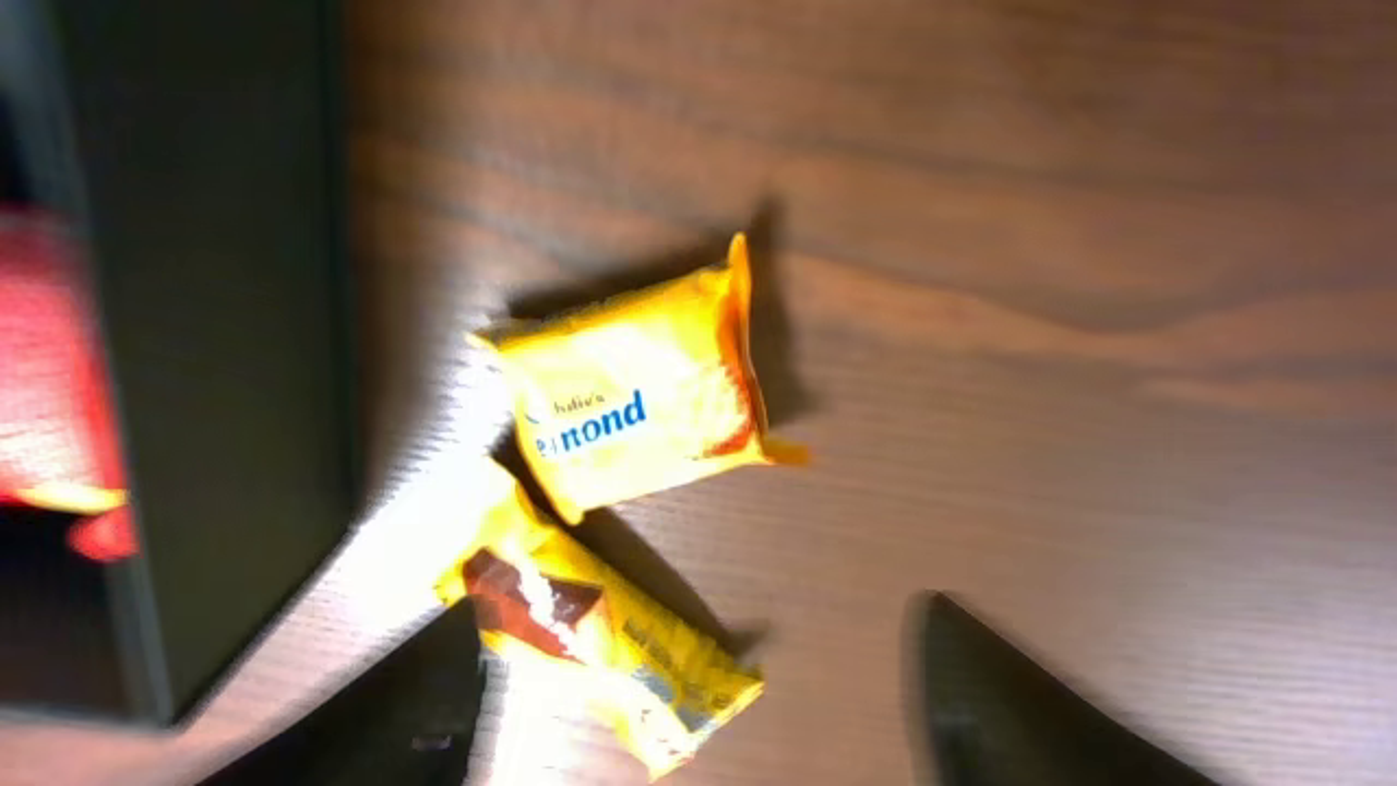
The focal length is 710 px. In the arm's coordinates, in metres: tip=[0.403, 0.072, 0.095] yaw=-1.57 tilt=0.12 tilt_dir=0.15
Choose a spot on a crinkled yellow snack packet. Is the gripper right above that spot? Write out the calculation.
Crinkled yellow snack packet: pixel (627, 372)
Spot straight below the gripper: (700, 421)
Error right in the picture ~ -0.018 m
Error up in the picture ~ 0.012 m
Picture right, in the arm's axes = (cos(yaw), sin(yaw)) = (cos(-1.57), sin(-1.57)) = (0.001, -1.000)
Picture up, in the arm's axes = (-sin(yaw), cos(yaw)) = (1.000, 0.001)
Move = error right * picture right + error up * picture up = -0.018 * (0.001, -1.000) + 0.012 * (1.000, 0.001) = (0.012, 0.018) m
Goal = tip + move = (0.403, 0.072) + (0.012, 0.018) = (0.415, 0.090) m
Length of the move = sqrt(0.012**2 + 0.018**2) = 0.022 m
Lined up (within 0.02 m)? 0.022 >= 0.02, so no
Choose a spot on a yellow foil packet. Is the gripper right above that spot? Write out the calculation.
Yellow foil packet: pixel (564, 612)
Spot straight below the gripper: (700, 421)
Error right in the picture ~ -0.039 m
Error up in the picture ~ -0.062 m
Picture right, in the arm's axes = (cos(yaw), sin(yaw)) = (cos(-1.57), sin(-1.57)) = (0.001, -1.000)
Picture up, in the arm's axes = (-sin(yaw), cos(yaw)) = (1.000, 0.001)
Move = error right * picture right + error up * picture up = -0.039 * (0.001, -1.000) + (-0.062) * (1.000, 0.001) = (-0.062, 0.039) m
Goal = tip + move = (0.403, 0.072) + (-0.062, 0.039) = (0.341, 0.111) m
Length of the move = sqrt((-0.062)**2 + 0.039**2) = 0.073 m
Lined up (within 0.02 m)? 0.073 >= 0.02, so no
